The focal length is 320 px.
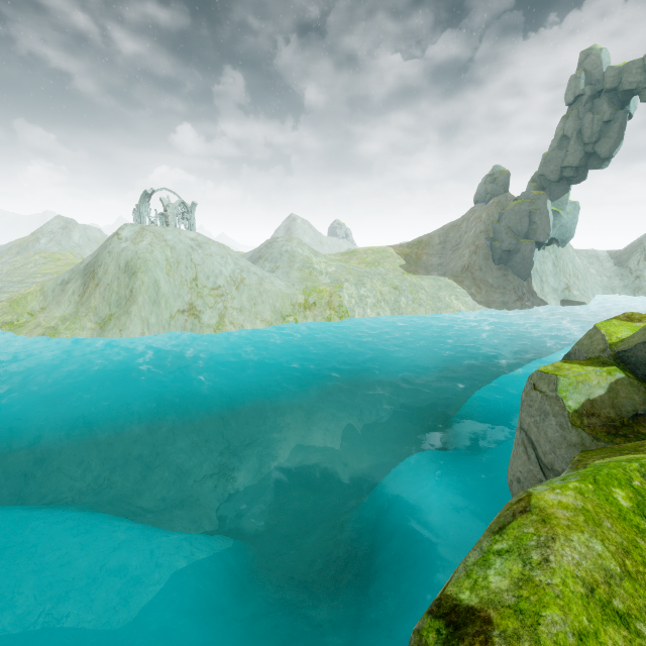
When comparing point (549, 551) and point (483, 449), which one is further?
point (483, 449)

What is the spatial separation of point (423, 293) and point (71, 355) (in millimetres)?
34050

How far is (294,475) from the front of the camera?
66.0 ft

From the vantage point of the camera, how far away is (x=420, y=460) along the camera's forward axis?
14945 mm

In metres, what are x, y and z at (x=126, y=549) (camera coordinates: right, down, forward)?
(-6.42, 7.41, 10.56)

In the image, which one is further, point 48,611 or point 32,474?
point 32,474

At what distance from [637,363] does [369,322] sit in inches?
995

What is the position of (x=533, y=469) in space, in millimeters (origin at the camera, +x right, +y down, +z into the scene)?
(5971, 4167, 9164)

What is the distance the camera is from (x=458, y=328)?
35.5 m

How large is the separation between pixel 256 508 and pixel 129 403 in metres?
10.9

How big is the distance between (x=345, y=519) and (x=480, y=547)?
1208 cm

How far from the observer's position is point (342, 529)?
14023 millimetres

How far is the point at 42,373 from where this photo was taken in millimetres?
22672

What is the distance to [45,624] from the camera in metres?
8.46

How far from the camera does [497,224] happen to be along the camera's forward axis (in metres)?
44.2

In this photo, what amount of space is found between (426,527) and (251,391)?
1646 cm

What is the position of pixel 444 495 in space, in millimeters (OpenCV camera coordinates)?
(4275, 6048, 11352)

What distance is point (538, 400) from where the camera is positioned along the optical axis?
30.3 feet

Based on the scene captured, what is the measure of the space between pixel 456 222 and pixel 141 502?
54.4 m

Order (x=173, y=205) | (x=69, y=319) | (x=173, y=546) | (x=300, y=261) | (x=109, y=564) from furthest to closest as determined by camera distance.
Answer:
(x=173, y=205) → (x=300, y=261) → (x=69, y=319) → (x=173, y=546) → (x=109, y=564)

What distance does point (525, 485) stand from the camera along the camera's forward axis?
943 centimetres

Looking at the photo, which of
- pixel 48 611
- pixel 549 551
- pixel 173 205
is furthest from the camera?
pixel 173 205

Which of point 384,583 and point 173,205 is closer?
point 384,583
